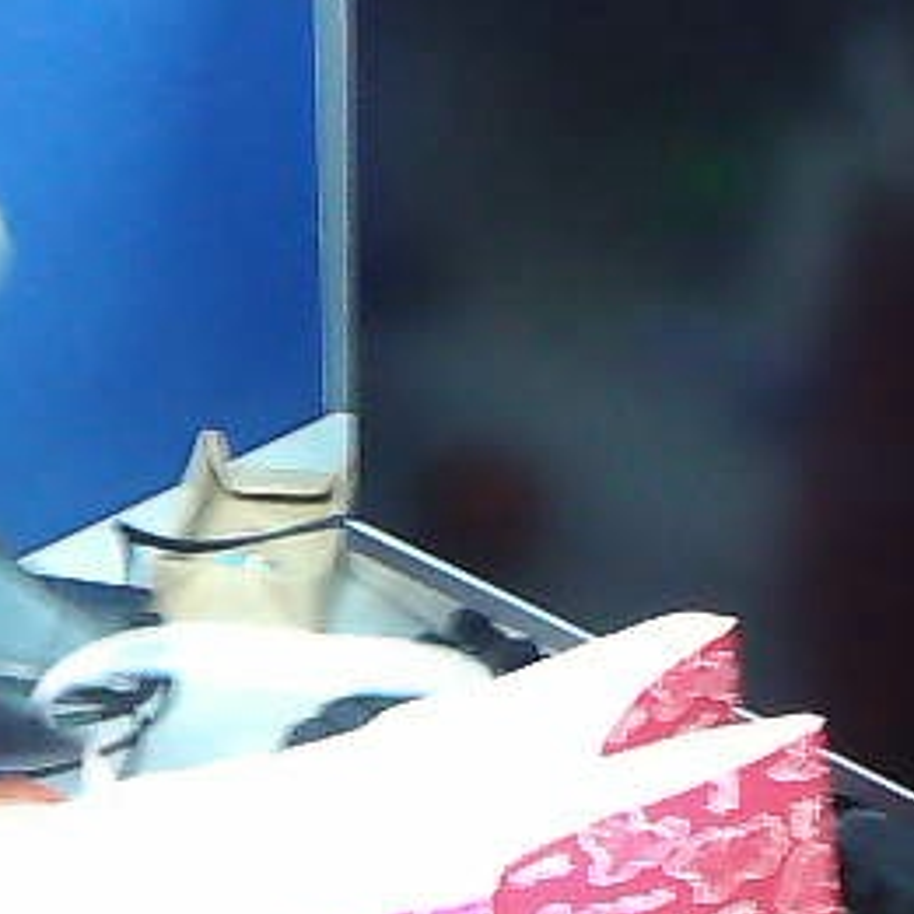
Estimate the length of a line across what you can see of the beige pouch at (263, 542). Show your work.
Real size: about 9.5 cm
Edges: (176, 521), (339, 561)
Size in the image = sqrt((339 - 176)^2 + (561 - 521)^2) = 168 px
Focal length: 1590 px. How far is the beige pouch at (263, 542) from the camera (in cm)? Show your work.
Depth = focal length * real size / size in the image = 1590 * 9.5 / 168 = 89.9 cm
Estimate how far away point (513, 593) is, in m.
0.667
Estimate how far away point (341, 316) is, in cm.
100.7
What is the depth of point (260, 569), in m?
0.852
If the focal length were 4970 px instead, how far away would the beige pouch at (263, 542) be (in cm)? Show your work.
Depth = focal length * real size / size in the image = 4970 * 9.5 / 168 = 281.0 cm
